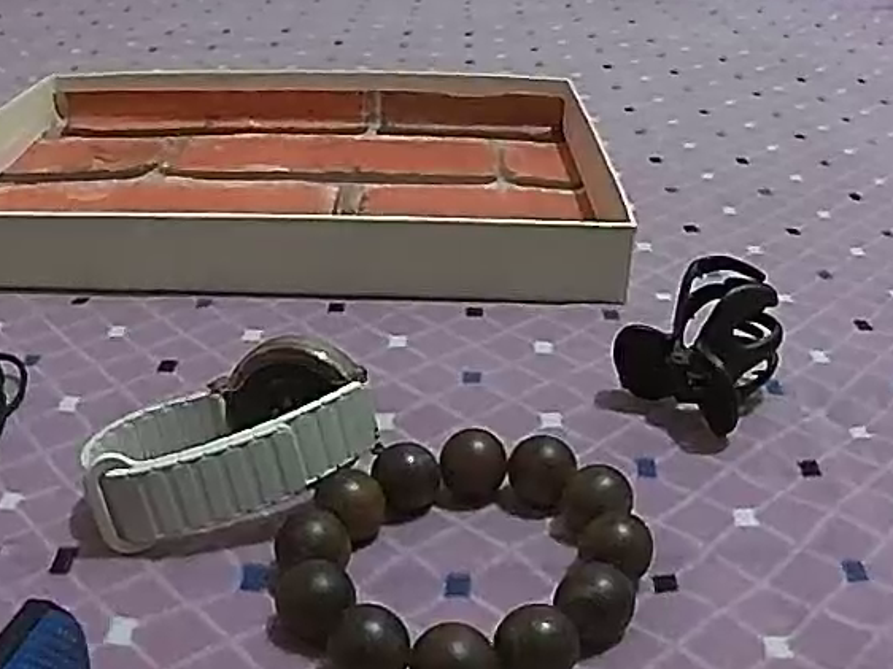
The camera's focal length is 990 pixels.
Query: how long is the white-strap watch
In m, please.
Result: About 0.085 meters
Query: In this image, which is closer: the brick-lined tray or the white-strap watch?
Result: The white-strap watch
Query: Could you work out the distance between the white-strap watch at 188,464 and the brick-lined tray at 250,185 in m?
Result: About 0.285 meters
